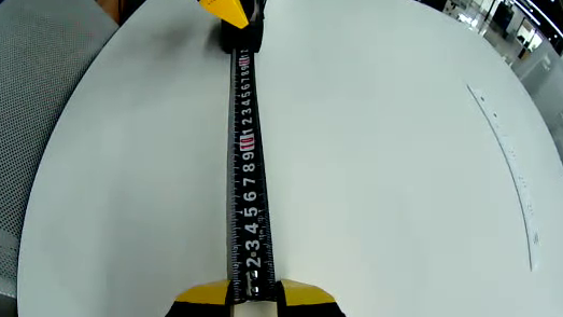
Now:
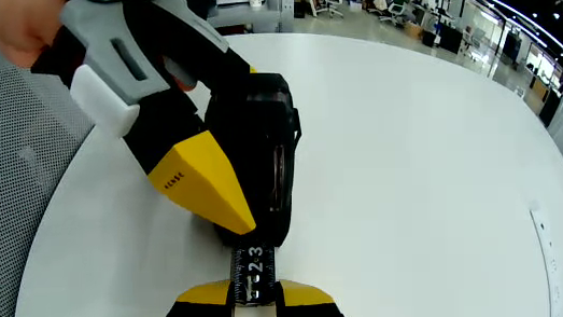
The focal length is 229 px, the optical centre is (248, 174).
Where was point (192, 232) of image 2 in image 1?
[205, 54]
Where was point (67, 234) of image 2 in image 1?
[107, 80]
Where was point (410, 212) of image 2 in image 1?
[345, 50]
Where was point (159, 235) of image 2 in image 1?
[184, 59]
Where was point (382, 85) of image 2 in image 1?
[334, 0]
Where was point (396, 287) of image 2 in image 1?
[337, 76]
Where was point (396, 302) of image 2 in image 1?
[338, 83]
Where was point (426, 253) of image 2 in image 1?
[358, 68]
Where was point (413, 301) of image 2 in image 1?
[352, 85]
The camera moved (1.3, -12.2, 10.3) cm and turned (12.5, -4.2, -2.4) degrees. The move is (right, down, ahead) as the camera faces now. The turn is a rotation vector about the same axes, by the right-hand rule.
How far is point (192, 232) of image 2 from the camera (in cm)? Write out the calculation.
Match in image 1: (205, 54)
Lens distortion: too large to triangulate
Depth by eye ≈ 15.1 cm
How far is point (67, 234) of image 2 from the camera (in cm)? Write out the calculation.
Match in image 1: (107, 80)
Lens distortion: too large to triangulate
Depth by eye ≈ 15.2 cm
